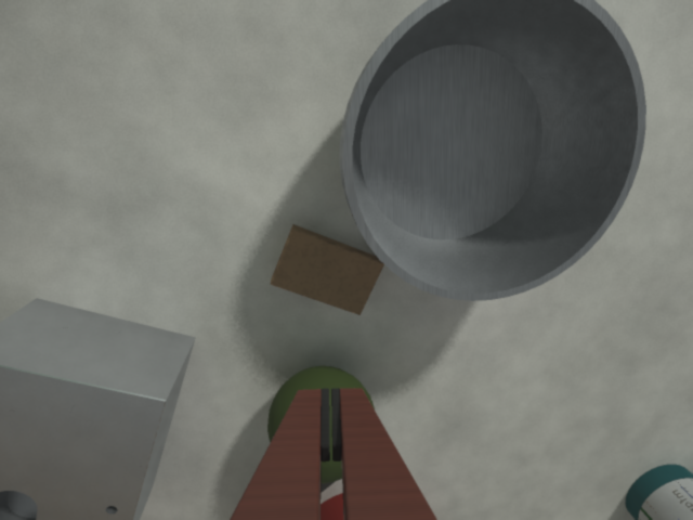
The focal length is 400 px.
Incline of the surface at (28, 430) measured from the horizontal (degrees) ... 0
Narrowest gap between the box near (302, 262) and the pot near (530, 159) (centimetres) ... 1.5
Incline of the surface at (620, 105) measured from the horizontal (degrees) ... 89
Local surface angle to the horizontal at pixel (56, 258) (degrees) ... 0
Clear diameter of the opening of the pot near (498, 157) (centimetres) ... 13.1
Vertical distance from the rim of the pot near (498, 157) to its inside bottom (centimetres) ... 5.5
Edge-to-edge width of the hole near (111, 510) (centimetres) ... 0.6
